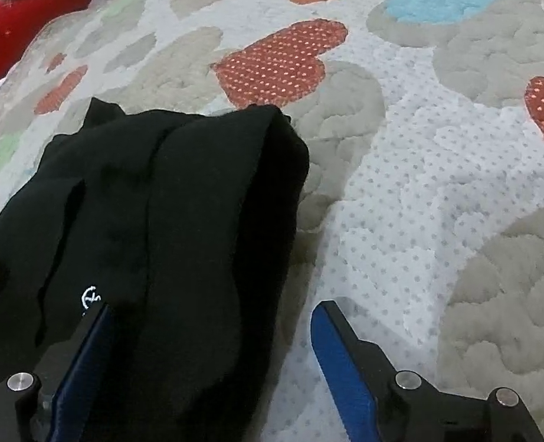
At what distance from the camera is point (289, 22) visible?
0.234 m

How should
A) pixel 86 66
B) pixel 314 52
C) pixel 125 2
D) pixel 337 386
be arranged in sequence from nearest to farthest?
pixel 337 386 → pixel 314 52 → pixel 86 66 → pixel 125 2

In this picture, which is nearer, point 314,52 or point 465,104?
point 465,104

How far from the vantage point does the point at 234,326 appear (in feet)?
0.325

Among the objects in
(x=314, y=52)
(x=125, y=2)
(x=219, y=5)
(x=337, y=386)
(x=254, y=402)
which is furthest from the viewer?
(x=125, y=2)

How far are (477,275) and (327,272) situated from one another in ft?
0.182

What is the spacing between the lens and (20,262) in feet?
0.477

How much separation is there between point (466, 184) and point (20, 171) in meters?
0.361

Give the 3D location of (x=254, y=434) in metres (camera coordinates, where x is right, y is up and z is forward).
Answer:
(-0.003, -0.073, 0.109)

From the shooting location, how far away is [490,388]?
9.0 centimetres

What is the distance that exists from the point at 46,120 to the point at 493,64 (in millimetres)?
404

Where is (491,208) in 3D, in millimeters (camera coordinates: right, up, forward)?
(84, 4, 120)

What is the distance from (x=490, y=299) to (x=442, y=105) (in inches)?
3.61

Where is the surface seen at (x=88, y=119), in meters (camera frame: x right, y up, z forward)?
(-0.127, 0.072, 0.226)

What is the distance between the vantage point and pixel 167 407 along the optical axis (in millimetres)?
96

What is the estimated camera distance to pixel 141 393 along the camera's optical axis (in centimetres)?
10.1

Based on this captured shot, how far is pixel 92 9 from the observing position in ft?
1.877

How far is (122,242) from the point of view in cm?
13.0

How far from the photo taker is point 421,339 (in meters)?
0.107

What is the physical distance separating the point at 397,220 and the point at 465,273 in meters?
0.034

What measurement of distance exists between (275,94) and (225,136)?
90 millimetres

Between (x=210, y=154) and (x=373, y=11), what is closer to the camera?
(x=210, y=154)

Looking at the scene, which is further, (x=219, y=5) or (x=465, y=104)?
(x=219, y=5)
